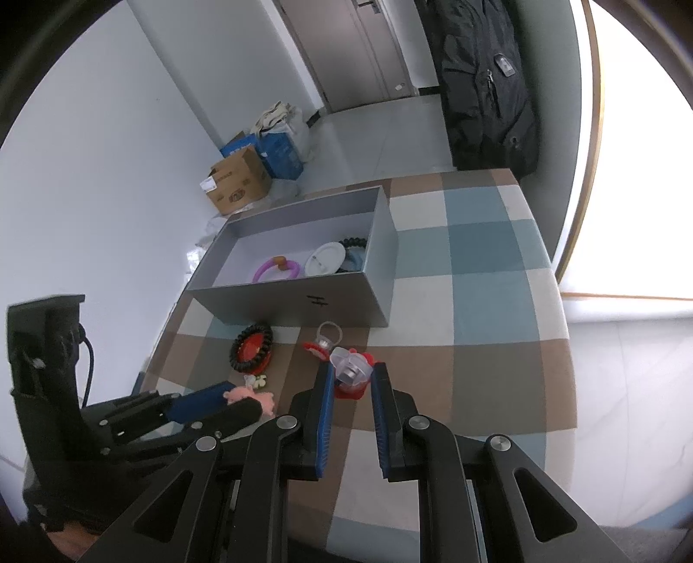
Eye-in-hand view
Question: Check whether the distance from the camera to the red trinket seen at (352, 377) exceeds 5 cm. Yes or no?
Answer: Yes.

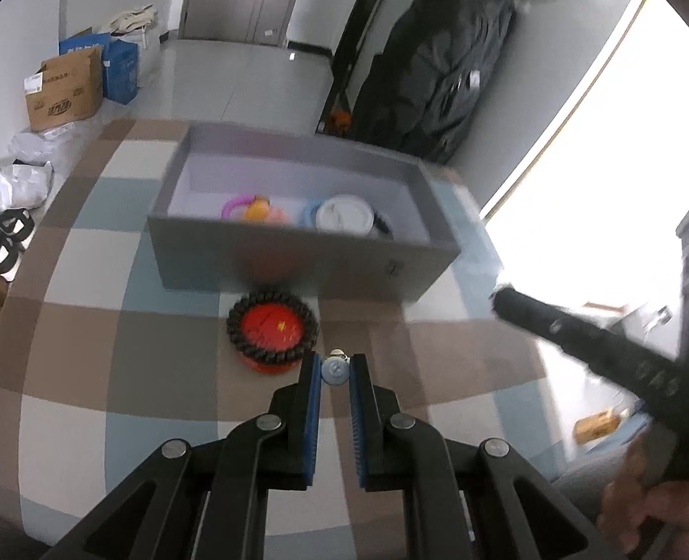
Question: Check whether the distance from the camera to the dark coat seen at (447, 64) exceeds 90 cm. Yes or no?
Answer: No.

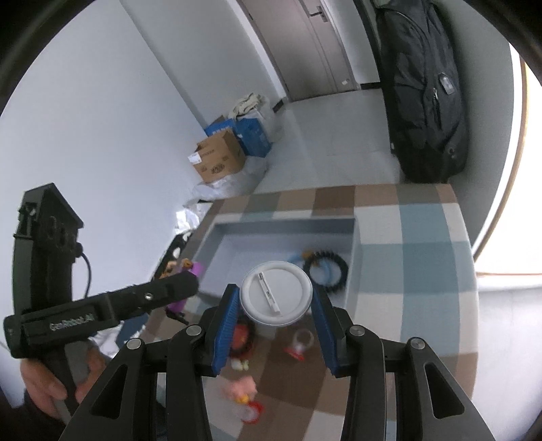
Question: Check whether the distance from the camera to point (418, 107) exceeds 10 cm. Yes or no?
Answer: Yes.

